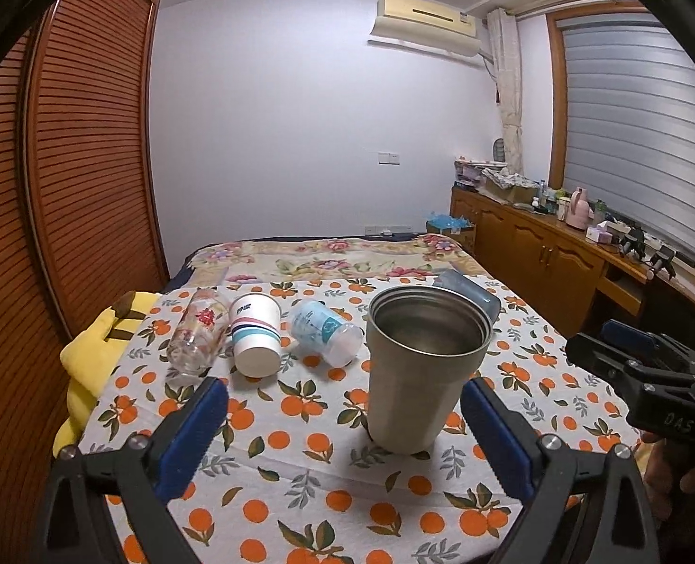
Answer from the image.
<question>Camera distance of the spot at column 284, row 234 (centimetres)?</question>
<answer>about 227.0 centimetres</answer>
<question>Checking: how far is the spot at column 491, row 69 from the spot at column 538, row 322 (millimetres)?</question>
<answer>about 2649 millimetres</answer>
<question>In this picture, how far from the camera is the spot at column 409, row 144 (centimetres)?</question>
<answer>about 212.4 centimetres</answer>
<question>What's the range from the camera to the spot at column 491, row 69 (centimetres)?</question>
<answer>about 186.4 centimetres</answer>
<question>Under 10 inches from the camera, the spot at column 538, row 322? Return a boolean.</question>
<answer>false</answer>
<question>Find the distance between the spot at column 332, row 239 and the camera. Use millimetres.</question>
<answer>about 1561 millimetres</answer>
